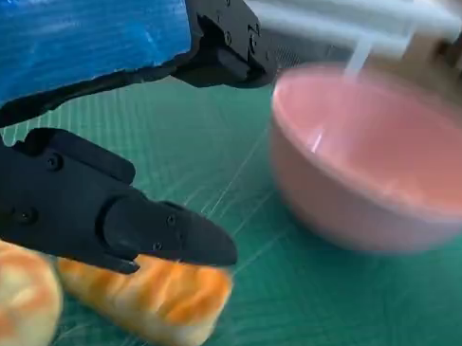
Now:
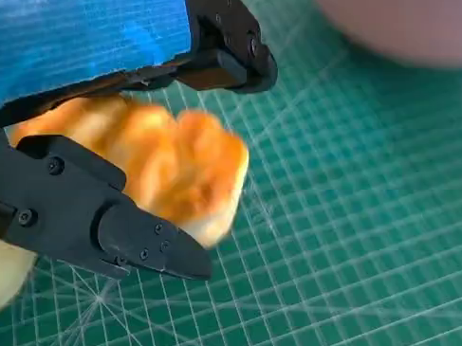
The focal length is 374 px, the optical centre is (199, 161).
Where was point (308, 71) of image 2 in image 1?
[266, 235]
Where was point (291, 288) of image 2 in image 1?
out of view
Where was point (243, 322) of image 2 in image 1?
out of view
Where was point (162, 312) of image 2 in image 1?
out of view
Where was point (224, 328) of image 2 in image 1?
out of view
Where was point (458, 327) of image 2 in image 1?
out of view
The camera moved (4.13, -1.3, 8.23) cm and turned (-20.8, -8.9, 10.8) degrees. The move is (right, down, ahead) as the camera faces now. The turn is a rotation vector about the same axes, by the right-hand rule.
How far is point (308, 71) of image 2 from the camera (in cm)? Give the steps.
Match in image 1: (266, 235)
Lens distortion: small
With the camera's turn undone = (266, 235) rotated by (20.8, 8.9, -10.8) degrees = (329, 78)
Shift in x = 329 - 308 = 21 px
Pixels from centre = 329 - 199 = 130 px
Depth = (focal length × move right - pixels from centre × move ahead) / shift = (374 × 4.13 - 130 × 8.23) / 21 = (1544.62 - 1069.9) / 21 = 474.72 / 21 = 22.6 cm
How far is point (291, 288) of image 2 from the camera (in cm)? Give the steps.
Match in image 1: out of view, so can't triangulate
Depth ≈ 16.4 cm
